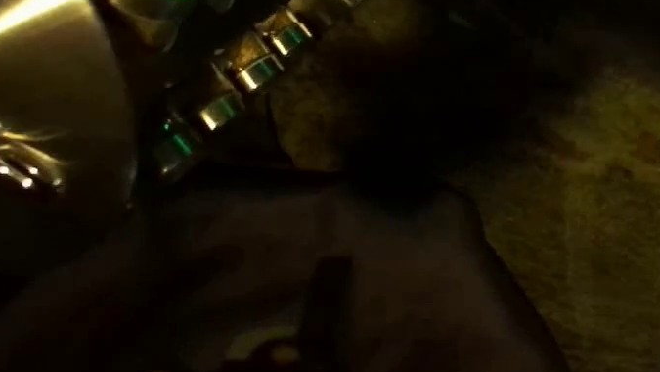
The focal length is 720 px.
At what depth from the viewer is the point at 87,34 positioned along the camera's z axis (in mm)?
252

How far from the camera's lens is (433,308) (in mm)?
645

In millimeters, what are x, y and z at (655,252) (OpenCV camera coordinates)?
(271, 55, 571)

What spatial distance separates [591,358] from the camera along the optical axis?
654 mm

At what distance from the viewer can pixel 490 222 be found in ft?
2.02

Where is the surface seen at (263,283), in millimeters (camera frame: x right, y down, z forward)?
(-60, 89, 663)

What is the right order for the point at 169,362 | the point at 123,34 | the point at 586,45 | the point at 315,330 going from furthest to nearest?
the point at 169,362, the point at 586,45, the point at 123,34, the point at 315,330

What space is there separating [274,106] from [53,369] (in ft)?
0.91

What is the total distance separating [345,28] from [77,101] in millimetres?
340

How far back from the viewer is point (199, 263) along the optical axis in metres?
0.67

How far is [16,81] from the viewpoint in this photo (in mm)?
264

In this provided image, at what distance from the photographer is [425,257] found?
0.62 meters

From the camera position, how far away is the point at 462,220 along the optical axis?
608mm

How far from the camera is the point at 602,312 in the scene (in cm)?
62.1

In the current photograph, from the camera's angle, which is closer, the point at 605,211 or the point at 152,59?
the point at 152,59

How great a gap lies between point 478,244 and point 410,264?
0.210 feet

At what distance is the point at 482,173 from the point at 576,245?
0.337 feet

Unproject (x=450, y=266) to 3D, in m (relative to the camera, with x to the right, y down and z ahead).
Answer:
(0.106, 0.071, 0.622)

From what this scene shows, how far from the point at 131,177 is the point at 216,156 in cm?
39.8

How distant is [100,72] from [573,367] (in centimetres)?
55.8

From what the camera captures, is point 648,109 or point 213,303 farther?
point 213,303

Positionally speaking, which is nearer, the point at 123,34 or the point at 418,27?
the point at 123,34

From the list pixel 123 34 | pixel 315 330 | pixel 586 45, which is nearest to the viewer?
pixel 315 330
